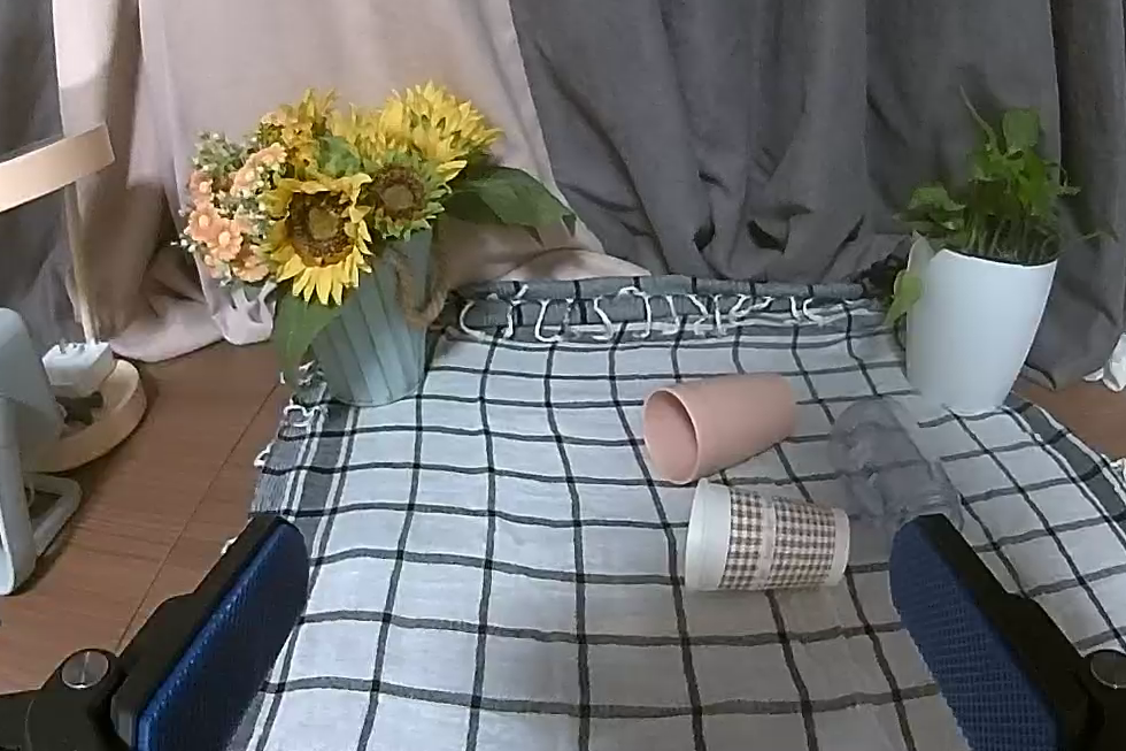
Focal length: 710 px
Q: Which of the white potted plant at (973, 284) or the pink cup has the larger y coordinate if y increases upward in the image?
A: The white potted plant
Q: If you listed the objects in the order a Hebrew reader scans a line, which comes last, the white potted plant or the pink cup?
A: The pink cup
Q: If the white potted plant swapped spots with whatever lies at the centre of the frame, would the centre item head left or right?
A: Right
